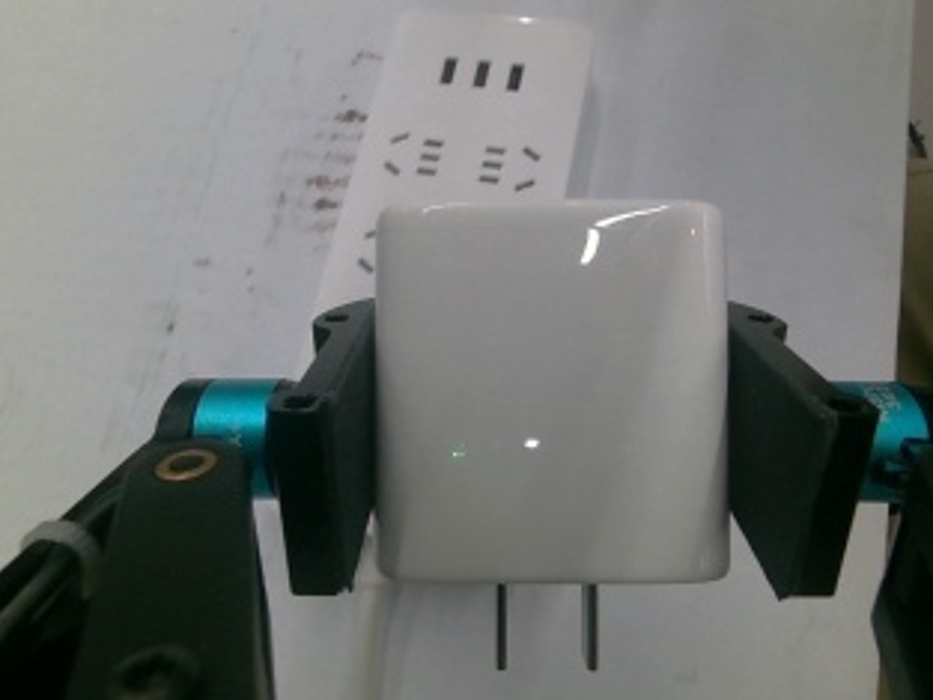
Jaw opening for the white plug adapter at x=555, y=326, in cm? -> Just about 4.7 centimetres.
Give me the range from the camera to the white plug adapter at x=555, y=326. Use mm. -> Around 86 millimetres.
